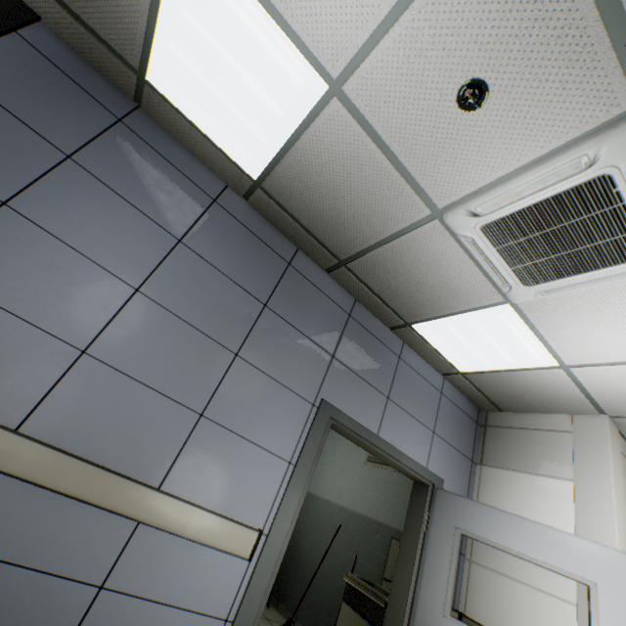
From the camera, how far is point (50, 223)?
189 cm

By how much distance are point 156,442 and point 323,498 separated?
428 cm

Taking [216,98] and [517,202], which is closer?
[517,202]

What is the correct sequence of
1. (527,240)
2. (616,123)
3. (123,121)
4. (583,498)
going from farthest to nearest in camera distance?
1. (583,498)
2. (123,121)
3. (527,240)
4. (616,123)

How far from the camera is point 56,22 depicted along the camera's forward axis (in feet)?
6.81

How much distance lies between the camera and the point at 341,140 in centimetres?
197

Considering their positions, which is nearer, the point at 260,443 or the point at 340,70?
the point at 340,70

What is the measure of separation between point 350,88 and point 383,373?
249cm

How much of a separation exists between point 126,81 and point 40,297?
164cm

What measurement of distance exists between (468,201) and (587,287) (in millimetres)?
1014

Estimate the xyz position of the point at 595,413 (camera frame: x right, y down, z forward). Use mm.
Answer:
(2934, 1042, 3254)

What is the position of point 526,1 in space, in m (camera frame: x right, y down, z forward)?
(0.84, -1.22, 1.23)

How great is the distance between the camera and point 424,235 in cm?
229

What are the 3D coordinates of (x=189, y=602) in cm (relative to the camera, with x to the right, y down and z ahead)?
(-75, 175, 190)

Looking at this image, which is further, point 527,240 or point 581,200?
point 527,240

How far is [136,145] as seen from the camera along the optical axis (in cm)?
229

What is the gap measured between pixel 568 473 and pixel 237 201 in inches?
165

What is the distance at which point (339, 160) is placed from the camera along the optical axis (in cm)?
208

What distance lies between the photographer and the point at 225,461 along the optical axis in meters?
2.19

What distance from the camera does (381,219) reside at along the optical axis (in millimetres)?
2332

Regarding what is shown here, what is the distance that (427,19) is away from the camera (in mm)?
1377

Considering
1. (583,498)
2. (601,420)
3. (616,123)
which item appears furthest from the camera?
(601,420)

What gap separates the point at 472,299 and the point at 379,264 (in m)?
0.83
